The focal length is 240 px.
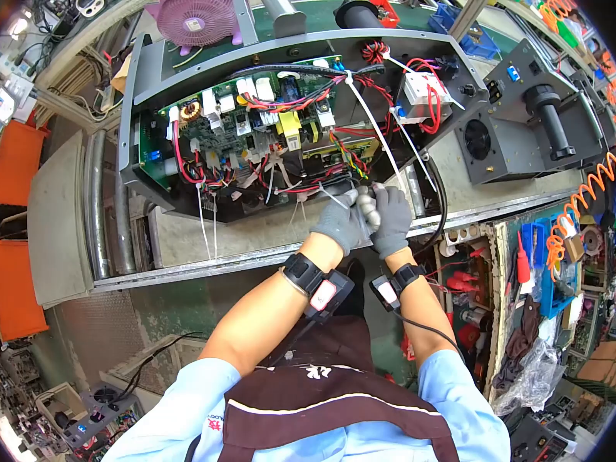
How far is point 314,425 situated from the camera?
14.7 centimetres

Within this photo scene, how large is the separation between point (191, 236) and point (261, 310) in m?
0.378

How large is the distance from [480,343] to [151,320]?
6.686ft

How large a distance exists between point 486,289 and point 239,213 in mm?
1055

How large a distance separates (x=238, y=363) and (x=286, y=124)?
281mm

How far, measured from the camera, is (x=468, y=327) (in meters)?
0.918

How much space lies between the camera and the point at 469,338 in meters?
0.877

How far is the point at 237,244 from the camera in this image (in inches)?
22.41

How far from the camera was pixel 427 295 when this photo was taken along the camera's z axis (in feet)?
1.226

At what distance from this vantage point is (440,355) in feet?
0.929

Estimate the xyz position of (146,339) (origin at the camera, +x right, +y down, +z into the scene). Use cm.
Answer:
(-118.1, 79.0, 130.8)

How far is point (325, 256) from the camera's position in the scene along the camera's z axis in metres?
0.320

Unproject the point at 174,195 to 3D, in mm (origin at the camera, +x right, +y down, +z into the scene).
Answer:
(-213, -58, 335)

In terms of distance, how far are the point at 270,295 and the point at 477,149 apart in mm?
637

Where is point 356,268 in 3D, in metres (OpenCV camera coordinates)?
(0.267, 0.204, 1.283)

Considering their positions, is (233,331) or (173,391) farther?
(233,331)

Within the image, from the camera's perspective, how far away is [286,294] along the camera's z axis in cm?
29.5

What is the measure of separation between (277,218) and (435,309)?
0.404 meters

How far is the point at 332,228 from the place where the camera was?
33.4 cm
